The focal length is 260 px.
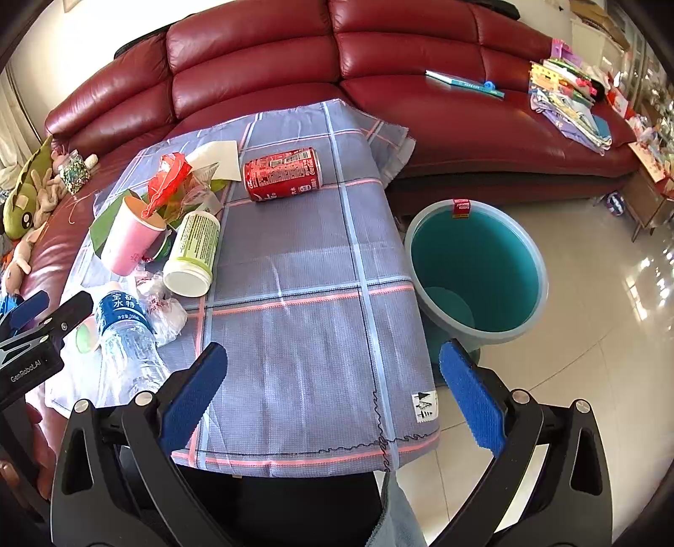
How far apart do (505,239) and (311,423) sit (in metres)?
0.402

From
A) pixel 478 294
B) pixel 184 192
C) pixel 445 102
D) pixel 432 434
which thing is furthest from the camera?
pixel 445 102

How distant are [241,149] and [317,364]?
1.323 feet

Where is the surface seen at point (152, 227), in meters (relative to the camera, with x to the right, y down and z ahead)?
(-0.213, -0.052, 0.249)

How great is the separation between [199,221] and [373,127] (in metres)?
0.467

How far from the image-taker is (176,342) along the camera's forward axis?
23.2 centimetres

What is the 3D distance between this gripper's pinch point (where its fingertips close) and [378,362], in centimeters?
9.8

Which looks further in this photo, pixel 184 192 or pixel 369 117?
pixel 369 117

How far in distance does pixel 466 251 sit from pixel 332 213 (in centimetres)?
29.4

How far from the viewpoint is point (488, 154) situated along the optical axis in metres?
0.570

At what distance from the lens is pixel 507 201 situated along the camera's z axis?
2.488 feet

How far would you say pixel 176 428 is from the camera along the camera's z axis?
6.1cm

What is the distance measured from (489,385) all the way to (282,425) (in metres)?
0.173

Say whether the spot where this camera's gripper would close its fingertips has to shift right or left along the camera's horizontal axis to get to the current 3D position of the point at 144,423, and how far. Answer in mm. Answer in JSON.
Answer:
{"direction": "left", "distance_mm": 57}

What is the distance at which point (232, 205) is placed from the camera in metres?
0.335

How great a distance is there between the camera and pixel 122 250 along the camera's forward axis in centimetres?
23.5

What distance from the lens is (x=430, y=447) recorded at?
0.546 feet

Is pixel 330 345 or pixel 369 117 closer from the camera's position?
pixel 330 345

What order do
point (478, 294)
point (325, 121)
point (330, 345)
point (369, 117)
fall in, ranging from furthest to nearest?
point (369, 117)
point (478, 294)
point (325, 121)
point (330, 345)

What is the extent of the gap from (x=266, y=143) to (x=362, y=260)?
12.27 inches

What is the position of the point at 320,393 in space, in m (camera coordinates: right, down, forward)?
(-0.011, 0.102, 0.200)

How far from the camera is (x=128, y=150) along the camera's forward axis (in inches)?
27.23

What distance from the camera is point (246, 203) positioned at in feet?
1.091

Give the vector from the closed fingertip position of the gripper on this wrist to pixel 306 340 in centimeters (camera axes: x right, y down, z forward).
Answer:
(-2.6, 2.6, 9.8)

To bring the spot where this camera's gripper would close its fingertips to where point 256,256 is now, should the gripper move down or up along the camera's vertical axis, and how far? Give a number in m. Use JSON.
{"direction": "up", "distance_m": 0.054}

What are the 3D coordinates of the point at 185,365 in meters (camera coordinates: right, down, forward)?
(-0.150, 0.095, 0.219)
